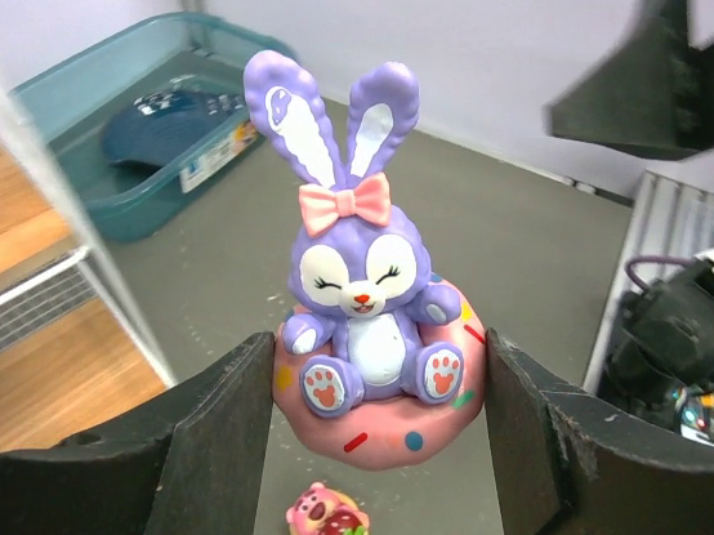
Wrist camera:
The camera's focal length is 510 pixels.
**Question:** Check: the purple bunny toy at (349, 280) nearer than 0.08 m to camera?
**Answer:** no

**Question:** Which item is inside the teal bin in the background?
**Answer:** A dark blue item that looks like a cap is in the teal bin.

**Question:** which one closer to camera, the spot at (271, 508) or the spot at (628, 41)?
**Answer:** the spot at (628, 41)

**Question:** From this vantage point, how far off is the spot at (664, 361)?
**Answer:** approximately 0.366 m

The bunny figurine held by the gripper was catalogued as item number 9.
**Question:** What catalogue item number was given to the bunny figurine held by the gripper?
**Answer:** Item number 9

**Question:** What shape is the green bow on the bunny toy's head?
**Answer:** The bow on the bunny's head is pink rather than green, and it is shaped like a tied ribbon with two loops.

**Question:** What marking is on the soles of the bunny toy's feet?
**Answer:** Each sole has an orange-red paw print on a white patch.

